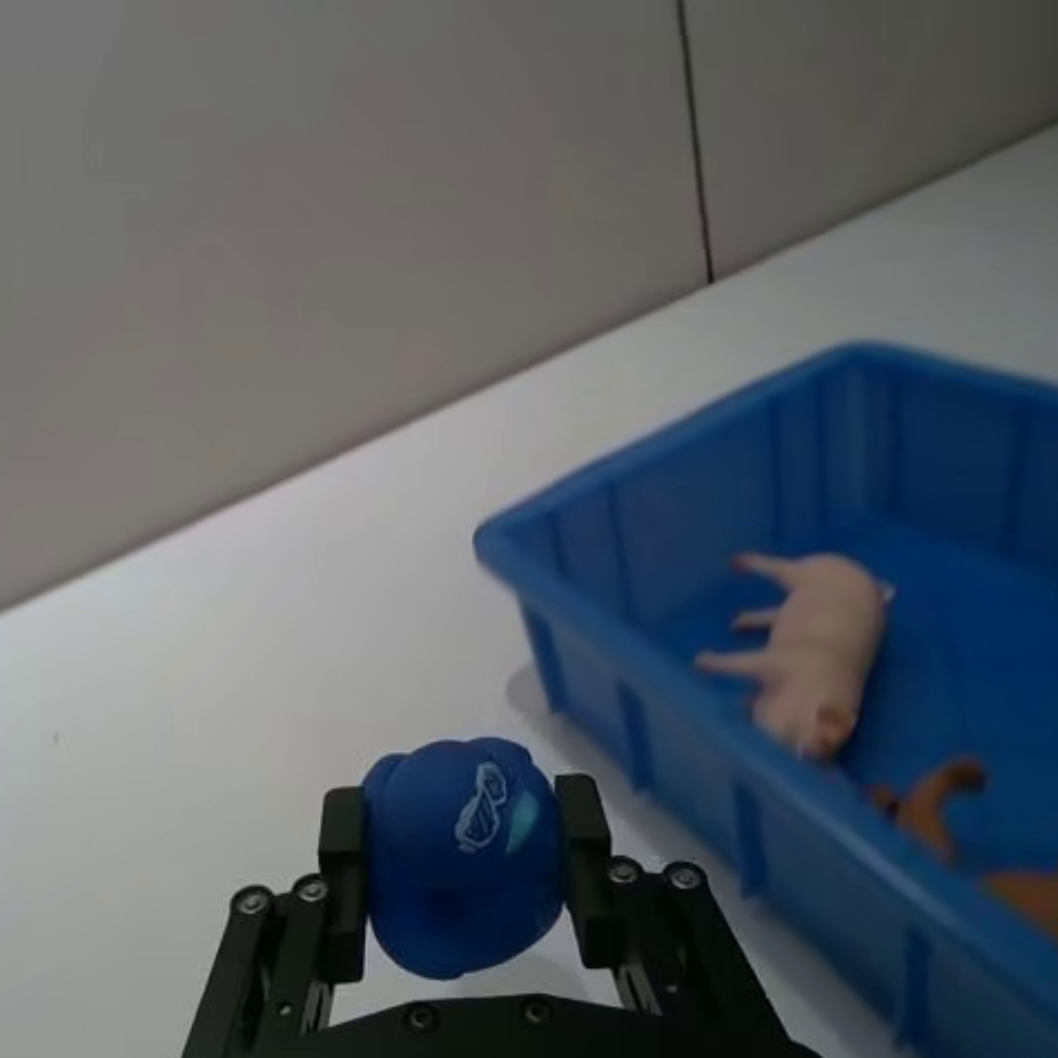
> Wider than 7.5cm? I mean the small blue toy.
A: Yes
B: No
B
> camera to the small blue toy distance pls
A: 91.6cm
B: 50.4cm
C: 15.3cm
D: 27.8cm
C
